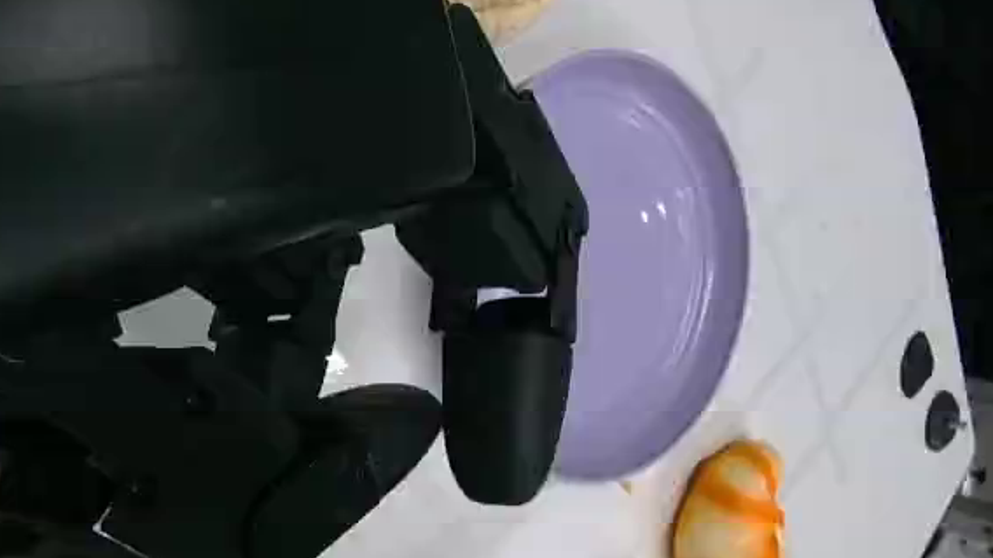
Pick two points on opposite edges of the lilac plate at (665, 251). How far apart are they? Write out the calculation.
True size ~ 19.1 cm
Edge pixels: (631, 52), (659, 455)
Size in pixels = sqrt((659 - 631)**2 + (455 - 52)**2) = 404 px
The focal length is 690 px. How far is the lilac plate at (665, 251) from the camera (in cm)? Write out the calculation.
Distance from the camera = focal length * true size / size in pixels = 690 * 19.1 / 404 = 32.6 cm
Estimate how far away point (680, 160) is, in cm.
34.7
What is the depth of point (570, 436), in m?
0.331
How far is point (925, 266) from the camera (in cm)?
55.0
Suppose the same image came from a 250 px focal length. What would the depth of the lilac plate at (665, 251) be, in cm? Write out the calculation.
Distance from the camera = focal length * true size / size in pixels = 250 * 19.1 / 404 = 11.8 cm
